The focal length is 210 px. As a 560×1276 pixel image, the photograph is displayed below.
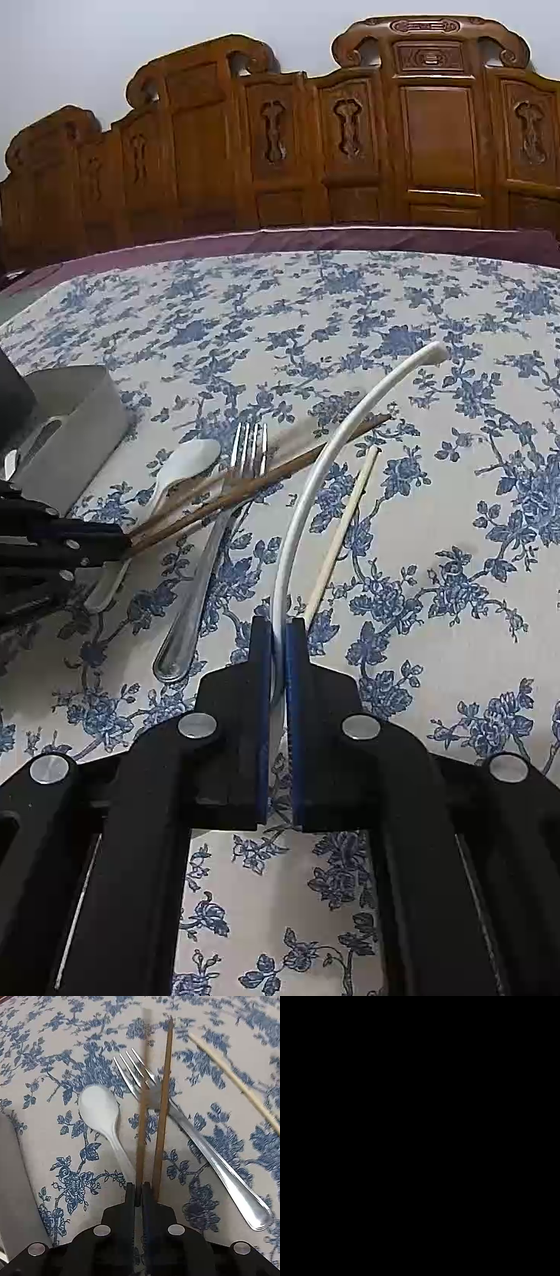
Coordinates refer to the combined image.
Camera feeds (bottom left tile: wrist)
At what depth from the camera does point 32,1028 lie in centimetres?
26.3

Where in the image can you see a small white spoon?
(101, 1112)

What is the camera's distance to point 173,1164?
0.146 m

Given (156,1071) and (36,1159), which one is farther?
(156,1071)

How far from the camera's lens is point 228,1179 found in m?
0.136

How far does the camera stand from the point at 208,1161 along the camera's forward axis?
0.144 m

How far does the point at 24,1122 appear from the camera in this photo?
18.0 centimetres

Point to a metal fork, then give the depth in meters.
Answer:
(193, 1137), 0.152 meters

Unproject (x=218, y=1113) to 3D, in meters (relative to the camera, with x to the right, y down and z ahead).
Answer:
(0.063, -0.018, 0.160)

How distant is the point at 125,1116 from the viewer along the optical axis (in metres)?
0.168

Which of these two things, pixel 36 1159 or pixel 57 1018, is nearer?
pixel 36 1159

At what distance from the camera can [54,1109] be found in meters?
0.182

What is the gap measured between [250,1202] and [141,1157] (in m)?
0.085

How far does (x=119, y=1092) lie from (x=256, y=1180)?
0.132m

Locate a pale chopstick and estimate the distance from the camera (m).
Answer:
(259, 1109), 0.156 m

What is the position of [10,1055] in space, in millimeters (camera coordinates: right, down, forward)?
(-180, -112, 237)

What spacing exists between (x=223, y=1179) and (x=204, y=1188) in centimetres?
1.5

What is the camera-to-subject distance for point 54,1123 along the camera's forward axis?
0.572 ft

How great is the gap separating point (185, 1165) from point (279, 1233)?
8.8 centimetres

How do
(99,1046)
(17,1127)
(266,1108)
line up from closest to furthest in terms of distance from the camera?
(266,1108) → (17,1127) → (99,1046)
